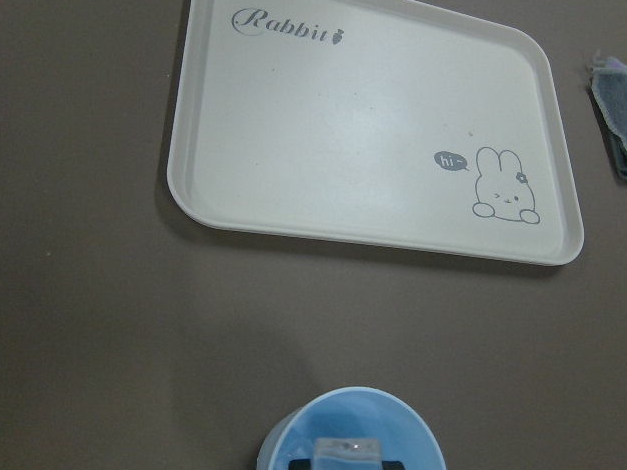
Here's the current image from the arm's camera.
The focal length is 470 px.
1. Which one is more distant from the lens: pixel x=73, y=235 or pixel x=453, y=331?
Pixel x=453, y=331
2. Along the viewing direction, how far away is pixel x=284, y=244? Roughly is fine.
Roughly 30cm
3. Let me check the distance from pixel x=203, y=442 to pixel x=286, y=208. Roughly is fine.
Roughly 15cm
4. From the camera, how far is pixel x=203, y=442? Roughly is fine.
Roughly 24cm
5. Give the depth of pixel x=242, y=185 relative to the camera. Roughly is fine.
Roughly 30cm
6. Quick check: how far is pixel x=73, y=235 from pixel x=509, y=279? Roughly is fine.
Roughly 29cm
7. Let me know the depth of pixel x=286, y=208. Roughly is fine.
Roughly 30cm
